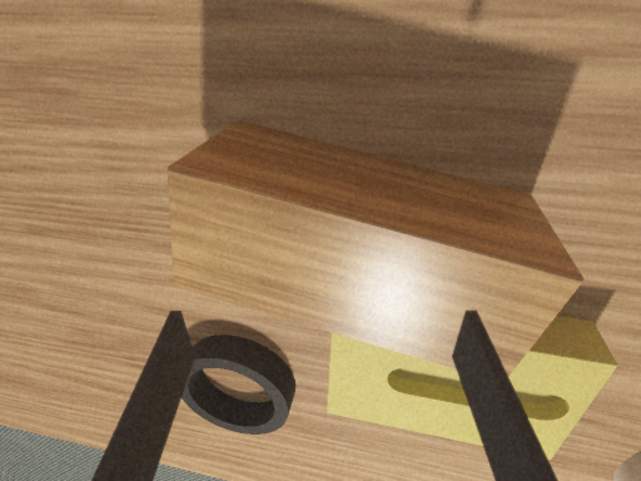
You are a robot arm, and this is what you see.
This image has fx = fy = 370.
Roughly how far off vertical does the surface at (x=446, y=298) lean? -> 90 degrees
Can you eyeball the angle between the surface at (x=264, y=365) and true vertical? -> 0 degrees
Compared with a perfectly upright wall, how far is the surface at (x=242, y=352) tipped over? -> 0 degrees
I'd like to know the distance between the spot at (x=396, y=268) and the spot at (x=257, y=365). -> 18.0cm
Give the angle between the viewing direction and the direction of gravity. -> 35 degrees
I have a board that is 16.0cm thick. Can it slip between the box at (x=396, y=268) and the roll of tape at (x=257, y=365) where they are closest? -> No
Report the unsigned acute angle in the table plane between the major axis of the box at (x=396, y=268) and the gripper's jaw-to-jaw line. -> 11 degrees
